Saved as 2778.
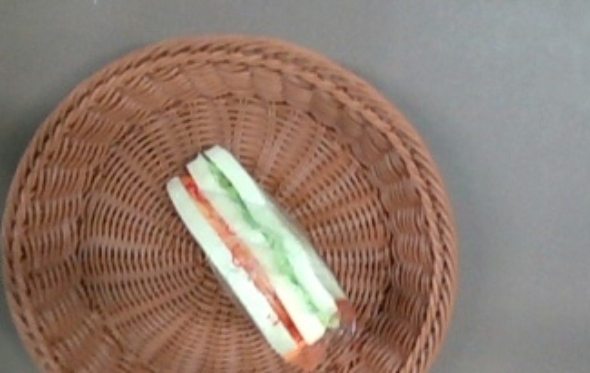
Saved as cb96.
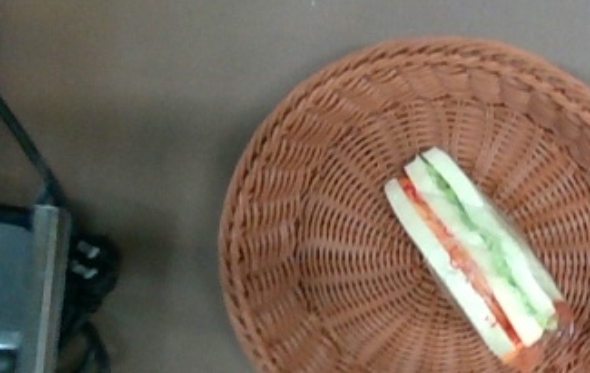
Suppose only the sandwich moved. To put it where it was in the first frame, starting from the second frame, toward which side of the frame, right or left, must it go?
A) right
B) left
B
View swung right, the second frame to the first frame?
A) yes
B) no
A
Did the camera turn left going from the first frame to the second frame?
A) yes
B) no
A
